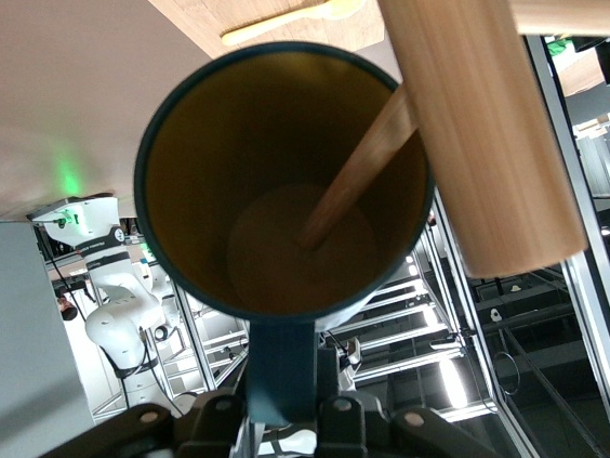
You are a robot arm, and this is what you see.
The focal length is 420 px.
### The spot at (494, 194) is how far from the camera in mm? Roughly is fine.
78 mm

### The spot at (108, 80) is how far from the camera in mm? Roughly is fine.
552 mm

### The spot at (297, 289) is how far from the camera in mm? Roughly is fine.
183 mm

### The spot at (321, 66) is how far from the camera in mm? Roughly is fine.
129 mm

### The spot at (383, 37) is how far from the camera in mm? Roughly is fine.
665 mm

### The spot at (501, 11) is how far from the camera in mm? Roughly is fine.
78 mm

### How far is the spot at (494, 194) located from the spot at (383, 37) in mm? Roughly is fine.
665 mm

